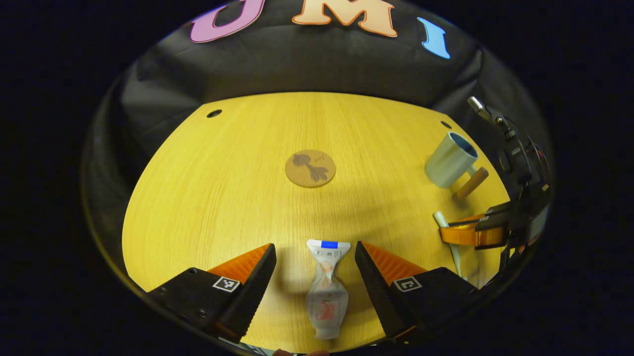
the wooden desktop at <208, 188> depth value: 225 mm
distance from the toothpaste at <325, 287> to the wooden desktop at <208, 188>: 245 mm
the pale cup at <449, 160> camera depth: 211 mm
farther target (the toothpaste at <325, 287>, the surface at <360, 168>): the surface at <360, 168>
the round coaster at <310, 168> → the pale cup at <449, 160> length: 257 mm
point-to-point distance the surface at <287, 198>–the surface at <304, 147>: 129 mm
